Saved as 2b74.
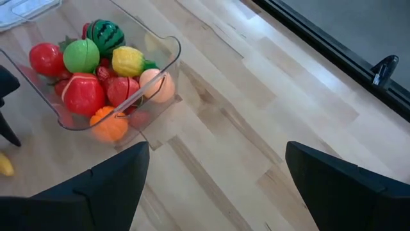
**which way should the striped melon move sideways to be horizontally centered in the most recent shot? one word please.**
Right

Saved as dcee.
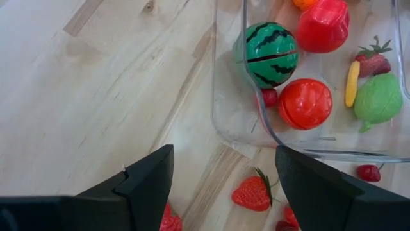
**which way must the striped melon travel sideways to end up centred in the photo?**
Left

